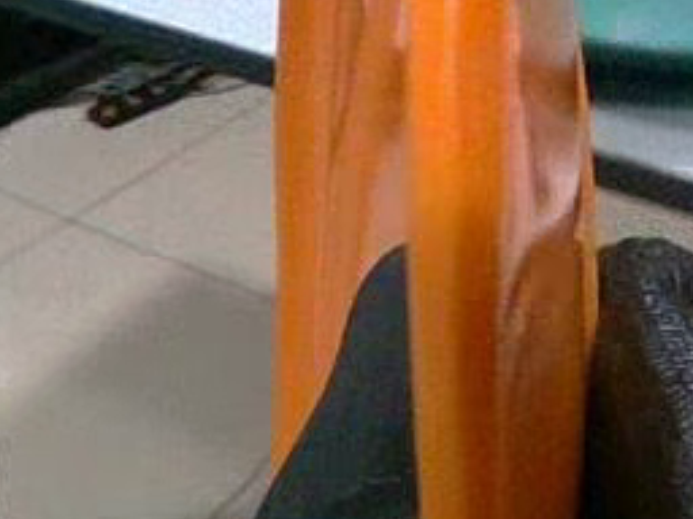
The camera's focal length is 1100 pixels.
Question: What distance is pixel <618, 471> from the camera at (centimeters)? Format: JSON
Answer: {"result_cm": 6.7}

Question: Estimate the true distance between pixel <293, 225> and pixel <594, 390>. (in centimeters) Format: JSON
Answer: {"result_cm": 8.5}

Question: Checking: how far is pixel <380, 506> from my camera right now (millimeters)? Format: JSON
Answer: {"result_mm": 63}

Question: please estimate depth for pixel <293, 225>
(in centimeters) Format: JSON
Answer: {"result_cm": 15.3}

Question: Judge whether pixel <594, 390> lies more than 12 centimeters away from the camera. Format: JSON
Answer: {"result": false}

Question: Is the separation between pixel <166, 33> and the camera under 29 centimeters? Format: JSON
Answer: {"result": false}

